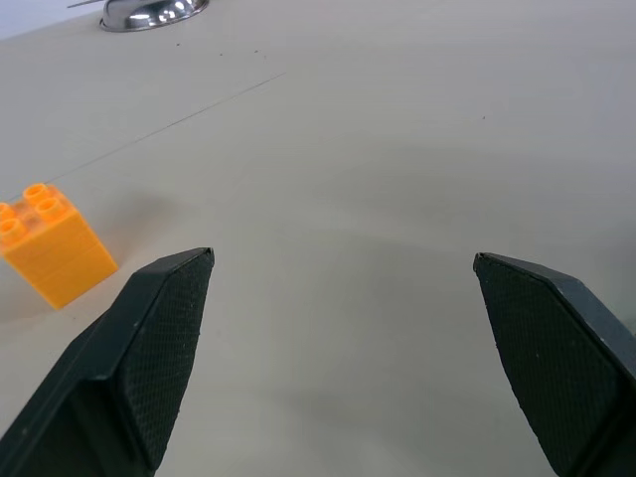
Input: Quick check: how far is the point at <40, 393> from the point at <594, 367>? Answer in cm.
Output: 8.4 centimetres.
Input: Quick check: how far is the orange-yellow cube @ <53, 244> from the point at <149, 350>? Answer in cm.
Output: 13.5 centimetres.
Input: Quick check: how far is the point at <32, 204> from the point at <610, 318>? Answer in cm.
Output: 21.2 centimetres.
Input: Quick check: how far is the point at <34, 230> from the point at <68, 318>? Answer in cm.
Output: 4.6 centimetres.
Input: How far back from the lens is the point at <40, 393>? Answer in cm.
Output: 5.5 centimetres.
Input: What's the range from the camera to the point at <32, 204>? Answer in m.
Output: 0.174 metres.
